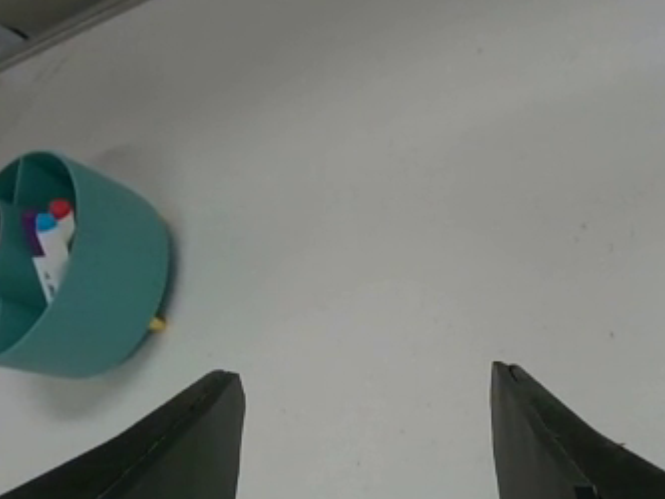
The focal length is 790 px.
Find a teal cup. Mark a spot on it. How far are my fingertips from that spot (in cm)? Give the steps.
Where the fingertips would meet: pixel (365, 385), depth ~ 14.9 cm
Teal cup: pixel (80, 336), depth ~ 48.8 cm
Ahead = object depth - fingertip depth = 48.8 - 14.9 = 33.9 cm
Right of the fingertips ~ -18.8 cm
Down from the fingertips ~ 1.4 cm
Straight-line distance = sqrt(ahead**2 + right**2 + down**2) = sqrt(33.9**2 + (-18.8)**2 + 1.4**2) = 38.8 cm
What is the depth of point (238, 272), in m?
0.534
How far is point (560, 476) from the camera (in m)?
0.091
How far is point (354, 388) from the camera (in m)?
0.454
